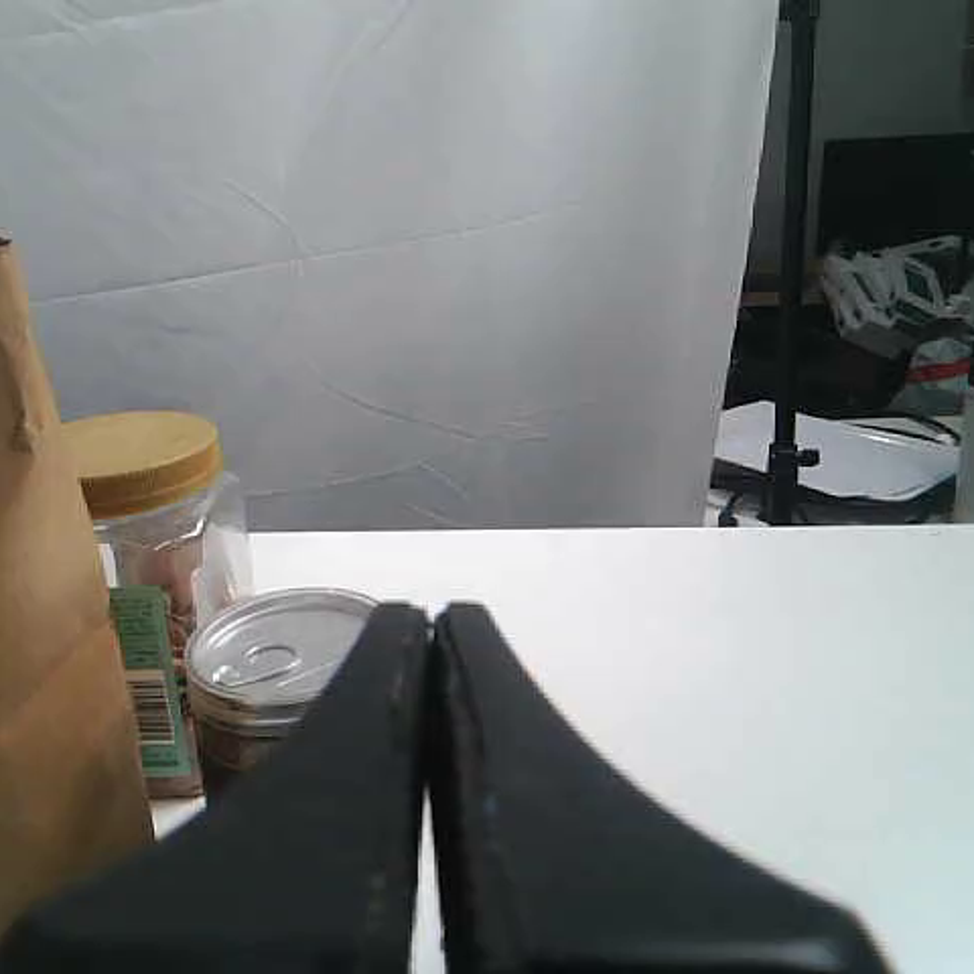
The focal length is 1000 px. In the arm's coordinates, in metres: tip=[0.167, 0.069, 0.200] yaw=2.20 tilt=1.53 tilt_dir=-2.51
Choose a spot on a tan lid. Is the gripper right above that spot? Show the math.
Tan lid: pixel (147, 461)
Where the gripper would land: below the image
Gap right in the image ≈ -0.122 m
Gap up in the image ≈ 0.301 m
Image right, in the arm's axes = (cos(yaw), sin(yaw)) = (cos(2.20), sin(2.20)) = (-0.589, 0.808)
Image up, in the arm's axes = (-sin(yaw), cos(yaw)) = (-0.808, -0.589)
Move = gap right * image right + gap up * image up = -0.122 * (-0.589, 0.808) + 0.301 * (-0.808, -0.589) = (-0.171, -0.276) m
New position = tip + move = (0.167, 0.069) + (-0.171, -0.276) = (-0.004, -0.207) m
Length of the move = sqrt((-0.171)^2 + (-0.276)^2) = 0.325 m
Lined up (within 0.02 m)? 0.325 >= 0.02, so no
